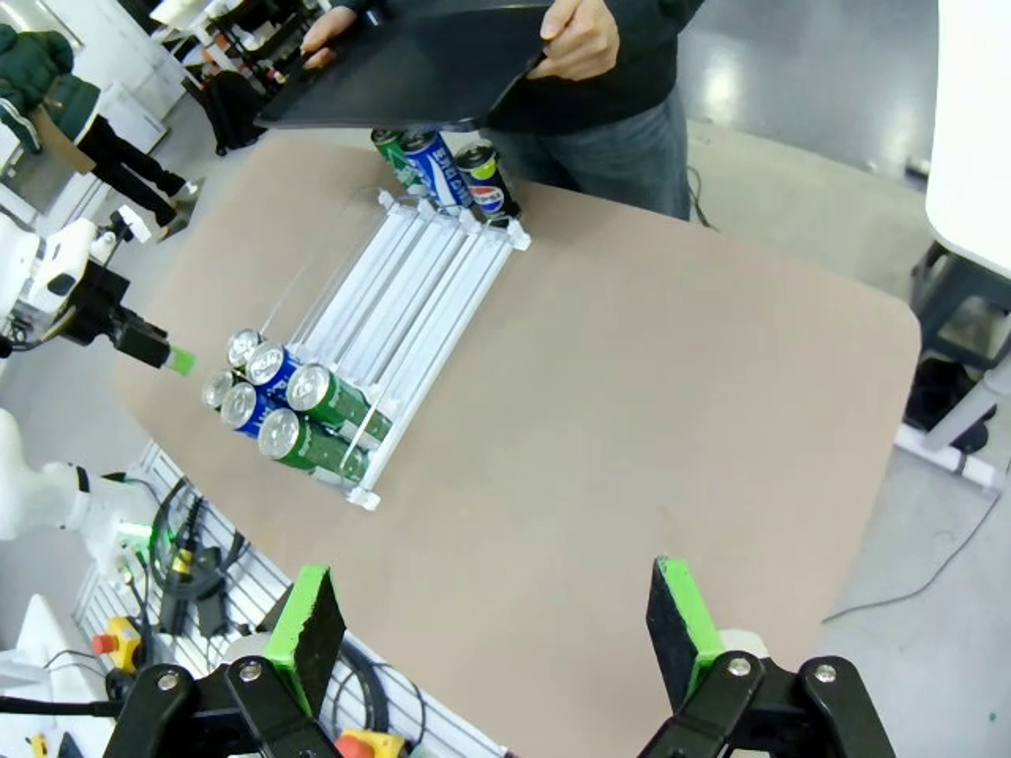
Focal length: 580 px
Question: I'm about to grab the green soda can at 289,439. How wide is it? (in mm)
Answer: 46 mm

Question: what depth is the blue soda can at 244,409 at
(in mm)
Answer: 565 mm

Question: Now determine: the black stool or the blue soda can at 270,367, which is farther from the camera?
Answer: The black stool

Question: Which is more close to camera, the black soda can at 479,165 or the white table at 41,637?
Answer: The black soda can

